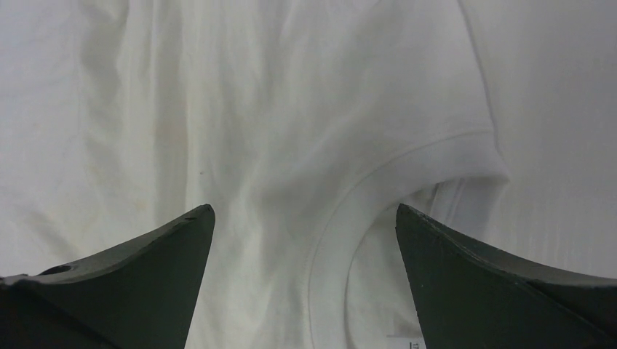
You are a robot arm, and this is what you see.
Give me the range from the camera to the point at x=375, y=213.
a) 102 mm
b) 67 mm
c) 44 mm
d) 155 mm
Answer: d) 155 mm
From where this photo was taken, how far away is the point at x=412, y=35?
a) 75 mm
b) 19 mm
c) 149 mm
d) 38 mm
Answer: c) 149 mm
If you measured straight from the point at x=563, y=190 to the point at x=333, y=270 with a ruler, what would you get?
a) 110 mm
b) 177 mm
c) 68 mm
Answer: a) 110 mm
